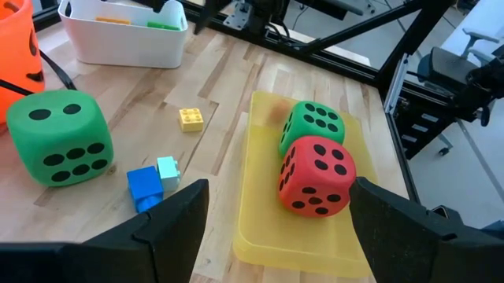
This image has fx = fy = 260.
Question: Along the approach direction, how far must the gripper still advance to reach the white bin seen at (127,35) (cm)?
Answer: 36.4 cm along the approach axis.

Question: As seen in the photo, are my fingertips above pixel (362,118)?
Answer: No.

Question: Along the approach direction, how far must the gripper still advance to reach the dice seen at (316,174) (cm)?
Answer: 17.2 cm along the approach axis.

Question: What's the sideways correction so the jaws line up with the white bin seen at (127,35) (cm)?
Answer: Something like 22.5 cm left.

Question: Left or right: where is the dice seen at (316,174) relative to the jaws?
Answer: For the dice seen at (316,174), it's right.

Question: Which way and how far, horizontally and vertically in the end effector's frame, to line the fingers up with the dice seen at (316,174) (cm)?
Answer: Move 6.2 cm right and 8.0 cm down.

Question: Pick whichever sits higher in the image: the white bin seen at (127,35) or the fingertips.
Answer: In the image, the white bin seen at (127,35) appears higher than the fingertips.

